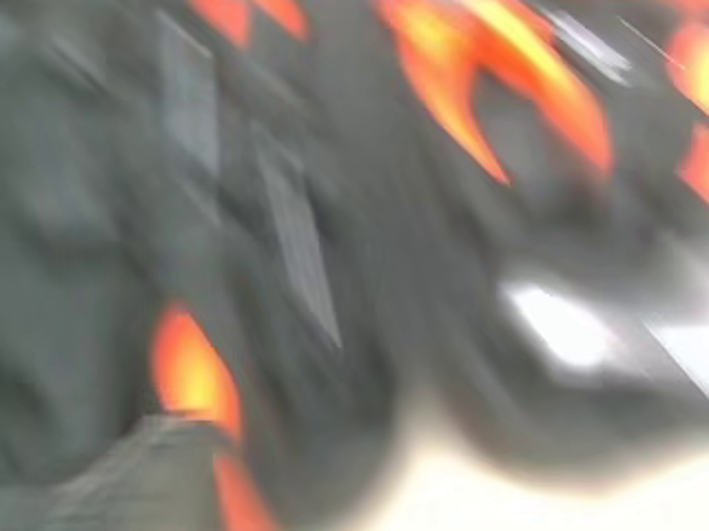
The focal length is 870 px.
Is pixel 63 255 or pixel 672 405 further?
pixel 63 255

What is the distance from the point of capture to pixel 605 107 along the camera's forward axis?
0.25 m

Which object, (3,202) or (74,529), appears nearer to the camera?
(74,529)

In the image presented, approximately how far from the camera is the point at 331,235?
227 millimetres

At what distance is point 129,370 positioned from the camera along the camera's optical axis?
0.20 meters

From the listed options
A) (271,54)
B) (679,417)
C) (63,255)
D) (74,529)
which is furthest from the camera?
(271,54)

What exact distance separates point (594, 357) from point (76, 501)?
14.0cm

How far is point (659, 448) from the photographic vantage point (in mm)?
180

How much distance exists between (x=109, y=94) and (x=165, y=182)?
51mm

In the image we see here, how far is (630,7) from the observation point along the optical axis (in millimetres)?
287

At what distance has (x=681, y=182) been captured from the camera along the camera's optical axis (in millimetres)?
222

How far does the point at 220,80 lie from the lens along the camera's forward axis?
10.82 inches

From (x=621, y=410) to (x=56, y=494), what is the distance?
0.14 m

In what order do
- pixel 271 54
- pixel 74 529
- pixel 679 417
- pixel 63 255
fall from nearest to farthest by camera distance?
pixel 74 529, pixel 679 417, pixel 63 255, pixel 271 54

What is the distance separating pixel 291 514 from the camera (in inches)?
6.95

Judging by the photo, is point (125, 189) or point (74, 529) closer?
point (74, 529)

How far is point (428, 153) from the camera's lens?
237 millimetres

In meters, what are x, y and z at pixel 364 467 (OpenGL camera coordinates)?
(0.002, -0.043, -0.183)

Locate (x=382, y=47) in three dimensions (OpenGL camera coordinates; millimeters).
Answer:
(9, 67, -276)

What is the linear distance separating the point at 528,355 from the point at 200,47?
158 millimetres

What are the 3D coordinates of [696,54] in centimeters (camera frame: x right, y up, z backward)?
(10.3, 6.4, -25.9)

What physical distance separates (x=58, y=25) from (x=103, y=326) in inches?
5.58

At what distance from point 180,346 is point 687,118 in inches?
5.87
